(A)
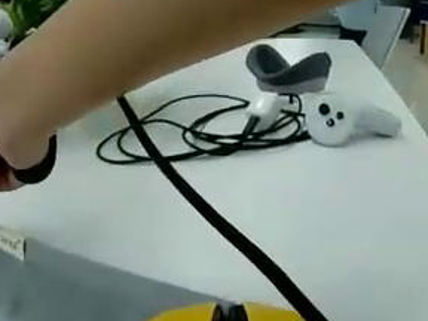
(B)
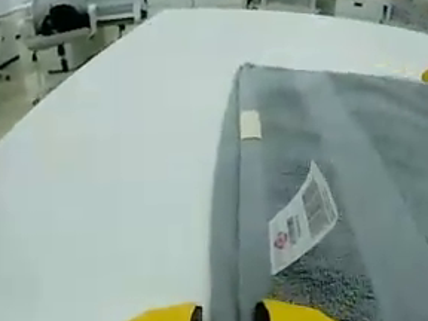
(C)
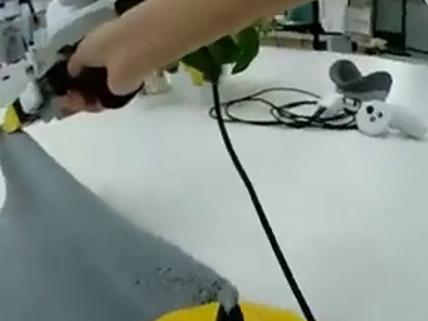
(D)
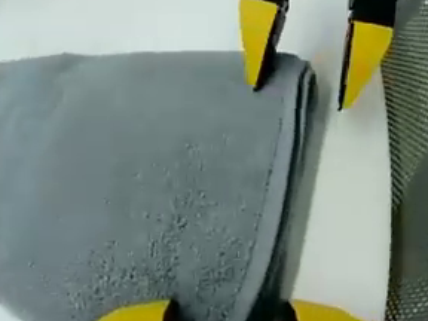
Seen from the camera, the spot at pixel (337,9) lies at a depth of 230mm.
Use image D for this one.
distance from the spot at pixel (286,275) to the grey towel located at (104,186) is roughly 99mm
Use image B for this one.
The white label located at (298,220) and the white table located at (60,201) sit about 140mm from each other.
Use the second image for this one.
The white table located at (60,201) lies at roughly 179mm from the camera.
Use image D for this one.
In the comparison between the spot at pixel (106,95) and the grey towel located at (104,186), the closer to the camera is the grey towel located at (104,186).
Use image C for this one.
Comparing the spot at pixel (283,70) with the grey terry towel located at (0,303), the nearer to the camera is the grey terry towel located at (0,303).
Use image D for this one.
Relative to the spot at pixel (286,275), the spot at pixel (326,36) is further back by 81mm.
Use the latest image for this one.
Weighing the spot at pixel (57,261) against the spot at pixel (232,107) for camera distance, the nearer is the spot at pixel (57,261).
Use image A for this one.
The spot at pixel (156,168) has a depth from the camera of 382mm.
